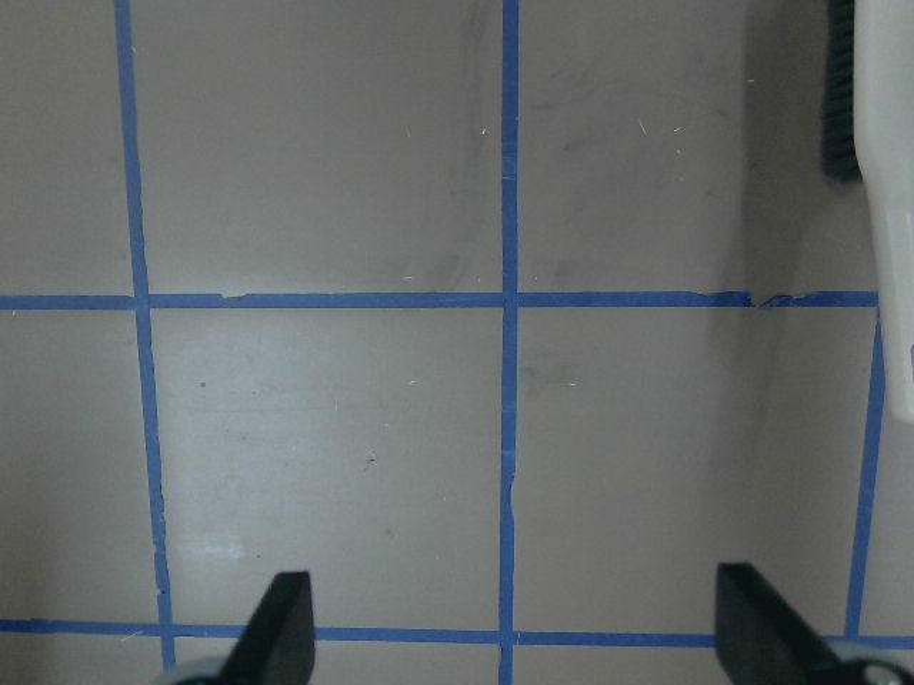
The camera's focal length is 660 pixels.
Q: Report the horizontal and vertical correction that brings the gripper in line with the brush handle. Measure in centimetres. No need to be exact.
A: 21 right / 21 up
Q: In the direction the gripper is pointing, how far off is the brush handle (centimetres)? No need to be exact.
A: 21
